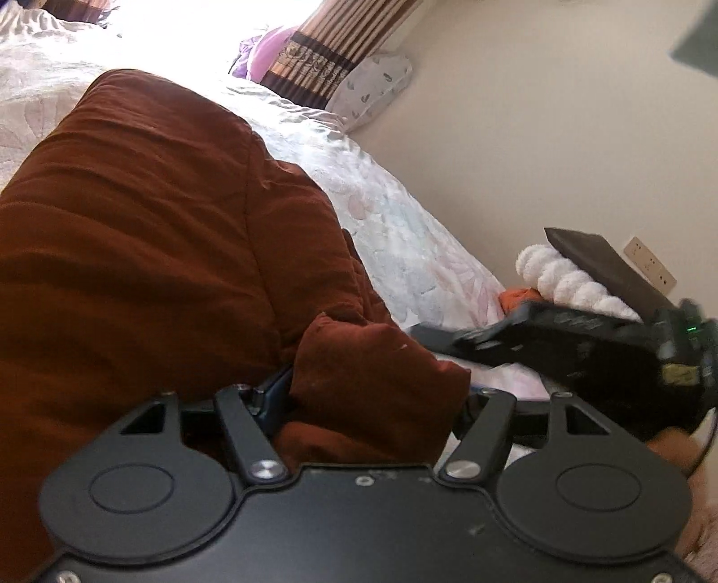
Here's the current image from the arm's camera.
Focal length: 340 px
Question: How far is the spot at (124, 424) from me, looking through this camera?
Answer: 0.07 m

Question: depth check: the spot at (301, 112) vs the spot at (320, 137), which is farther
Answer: the spot at (301, 112)

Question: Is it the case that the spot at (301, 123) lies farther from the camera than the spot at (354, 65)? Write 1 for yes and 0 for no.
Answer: 0

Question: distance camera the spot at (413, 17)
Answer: 1.77 m

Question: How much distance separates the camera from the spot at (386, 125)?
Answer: 1.96 m

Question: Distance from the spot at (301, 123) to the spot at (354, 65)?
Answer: 1.18 m

